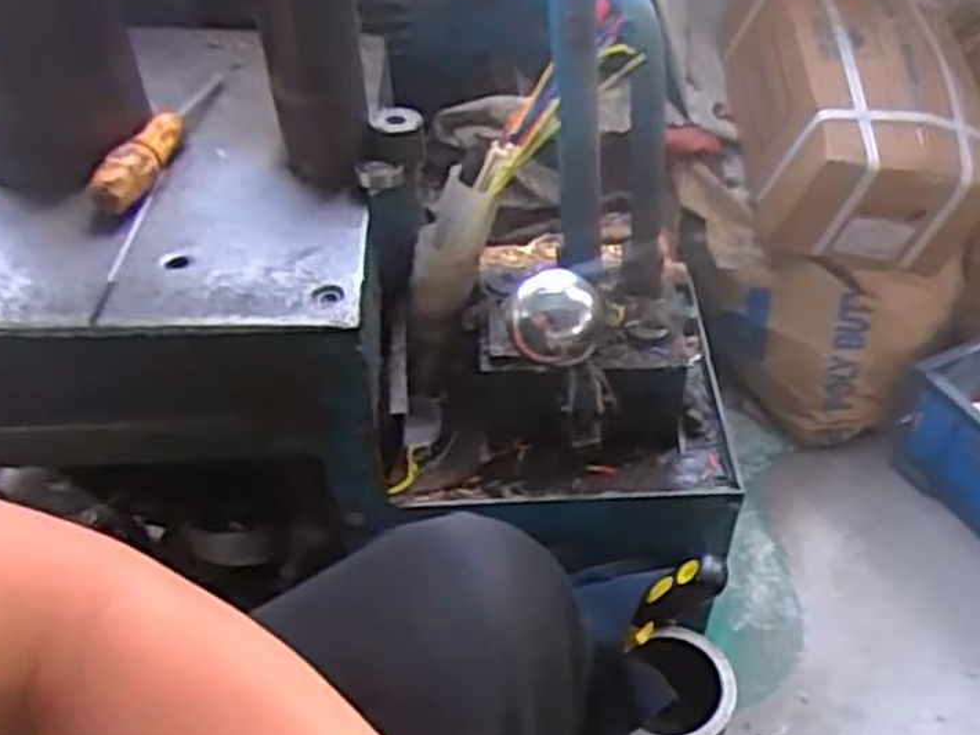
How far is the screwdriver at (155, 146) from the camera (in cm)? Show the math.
Edges: (93, 209), (224, 79)
Physical span across the view ~ 13.2 cm
Apparent span = sqrt((224 - 93)**2 + (209 - 79)**2) = 185 px
Focal length ~ 970 px
Distance from the camera = focal length * physical span / apparent span = 970 * 13.2 / 185 = 69.2 cm
